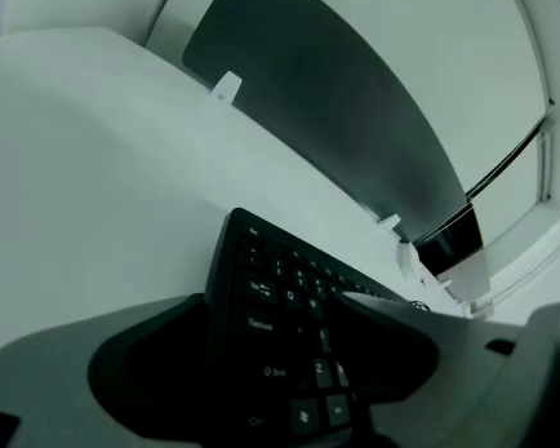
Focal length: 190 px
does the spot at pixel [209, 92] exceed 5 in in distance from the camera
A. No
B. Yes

B. Yes

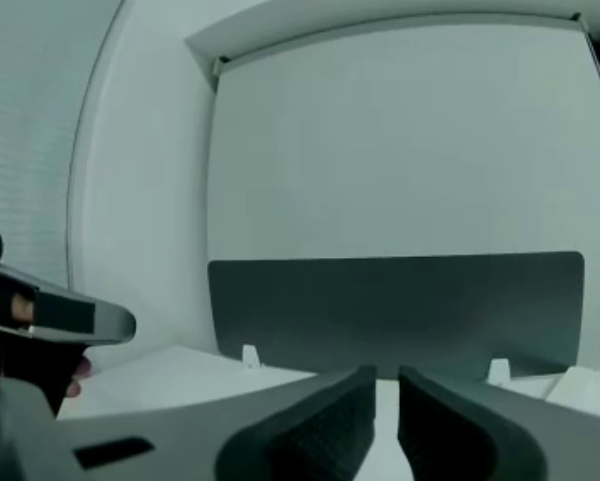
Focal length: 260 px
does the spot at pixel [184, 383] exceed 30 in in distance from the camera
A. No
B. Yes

A. No

